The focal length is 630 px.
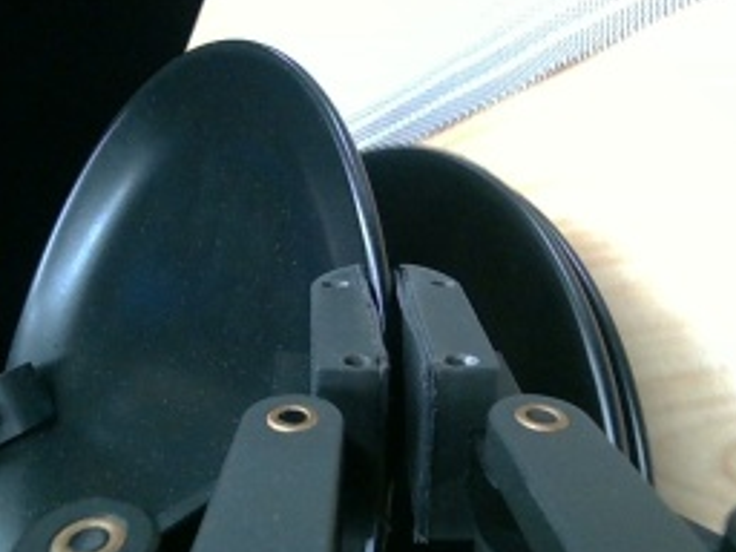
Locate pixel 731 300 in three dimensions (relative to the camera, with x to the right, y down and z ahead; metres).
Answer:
(0.073, 0.005, 0.130)

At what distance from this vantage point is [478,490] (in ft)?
0.246

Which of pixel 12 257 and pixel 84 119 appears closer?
pixel 12 257

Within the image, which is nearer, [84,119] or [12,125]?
[12,125]

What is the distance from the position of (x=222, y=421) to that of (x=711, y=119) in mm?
145

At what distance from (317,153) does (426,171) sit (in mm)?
27

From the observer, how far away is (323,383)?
7.7cm

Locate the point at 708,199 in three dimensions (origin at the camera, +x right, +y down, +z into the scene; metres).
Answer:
(0.075, -0.017, 0.142)

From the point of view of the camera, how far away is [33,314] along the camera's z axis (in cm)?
24.6

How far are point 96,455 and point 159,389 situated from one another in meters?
0.036

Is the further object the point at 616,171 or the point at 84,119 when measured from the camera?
the point at 84,119

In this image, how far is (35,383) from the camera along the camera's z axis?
22.4 centimetres

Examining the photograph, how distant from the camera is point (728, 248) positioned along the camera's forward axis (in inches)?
5.29

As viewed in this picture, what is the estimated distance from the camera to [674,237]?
0.475ft

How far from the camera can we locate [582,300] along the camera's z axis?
11.7 centimetres

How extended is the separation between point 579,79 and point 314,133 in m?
0.087

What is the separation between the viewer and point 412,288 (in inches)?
3.80

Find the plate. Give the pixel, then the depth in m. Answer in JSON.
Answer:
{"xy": [196, 268], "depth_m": 0.198}
